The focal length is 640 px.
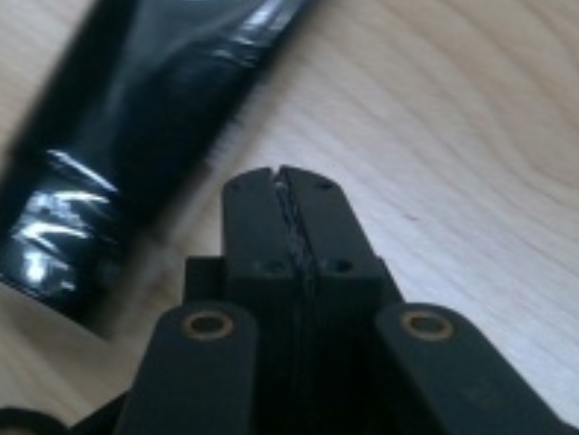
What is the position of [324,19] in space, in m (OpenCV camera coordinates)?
(0.009, -0.051, 0.164)

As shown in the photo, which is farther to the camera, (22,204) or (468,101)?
(468,101)

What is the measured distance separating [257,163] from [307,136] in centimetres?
1.4

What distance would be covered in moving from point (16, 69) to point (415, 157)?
103 mm

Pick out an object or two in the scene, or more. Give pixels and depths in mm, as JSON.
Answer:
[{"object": "tube", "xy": [195, 54], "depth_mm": 133}]

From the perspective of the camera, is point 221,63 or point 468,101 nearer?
point 221,63

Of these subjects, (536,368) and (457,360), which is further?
(536,368)

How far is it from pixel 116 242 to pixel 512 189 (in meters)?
0.094

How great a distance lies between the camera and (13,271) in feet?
0.375

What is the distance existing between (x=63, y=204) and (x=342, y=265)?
2.41 inches

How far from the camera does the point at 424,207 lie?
15.5 cm

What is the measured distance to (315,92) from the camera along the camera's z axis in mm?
160

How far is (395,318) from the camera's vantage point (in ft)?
0.246

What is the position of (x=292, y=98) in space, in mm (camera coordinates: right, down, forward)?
(0, -30, 159)

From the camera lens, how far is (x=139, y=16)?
0.433ft

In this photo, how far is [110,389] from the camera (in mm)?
141

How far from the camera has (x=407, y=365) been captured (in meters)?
0.067

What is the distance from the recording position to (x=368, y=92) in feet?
0.528
